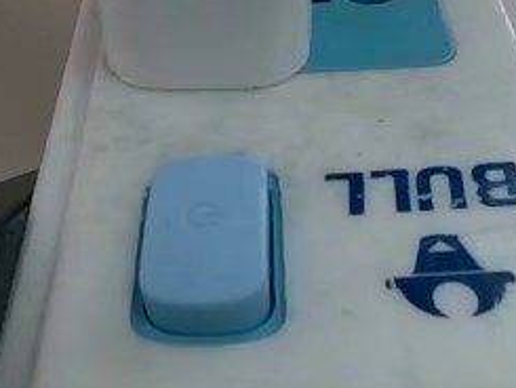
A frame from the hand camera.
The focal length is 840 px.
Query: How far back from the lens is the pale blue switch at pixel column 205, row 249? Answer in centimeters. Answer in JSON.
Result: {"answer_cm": 7.0}
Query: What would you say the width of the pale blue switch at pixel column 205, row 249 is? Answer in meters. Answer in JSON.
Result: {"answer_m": 0.012}
